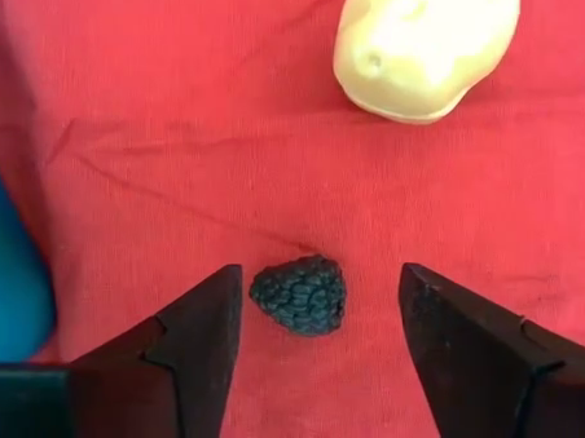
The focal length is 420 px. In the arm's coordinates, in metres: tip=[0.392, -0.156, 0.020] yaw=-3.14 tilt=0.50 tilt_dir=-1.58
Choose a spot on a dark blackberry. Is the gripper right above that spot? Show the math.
Dark blackberry: pixel (300, 293)
Going straight down, the gripper lands at: (307, 282)
Offset right in the image ≈ -0.002 m
Offset up in the image ≈ -0.004 m
Image right, in the arm's axes = (cos(yaw), sin(yaw)) = (cos(-3.14), sin(-3.14)) = (-1.000, -0.002)
Image up, in the arm's axes = (-sin(yaw), cos(yaw)) = (0.002, -1.000)
Move = offset right * image right + offset up * image up = -0.002 * (-1.000, -0.002) + (-0.004) * (0.002, -1.000) = (0.002, 0.004) m
New position = tip + move = (0.392, -0.156) + (0.002, 0.004) = (0.394, -0.152) m
Distance to move = sqrt(0.002^2 + 0.004^2) = 0.004 m
Lined up (within 0.02 m)? 0.004 < 0.02, so yes
